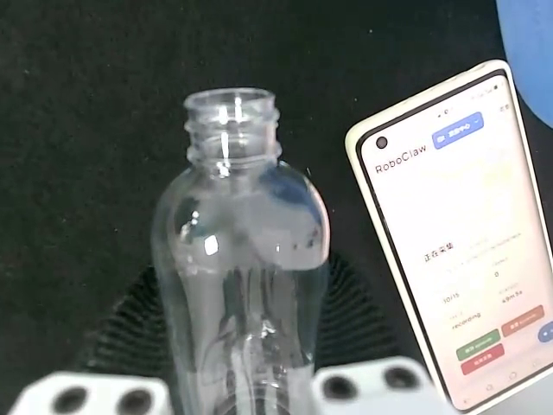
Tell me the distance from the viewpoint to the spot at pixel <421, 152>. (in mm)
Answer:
162 millimetres
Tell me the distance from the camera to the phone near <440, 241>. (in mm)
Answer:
174 millimetres
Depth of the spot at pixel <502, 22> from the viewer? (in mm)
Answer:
156 millimetres
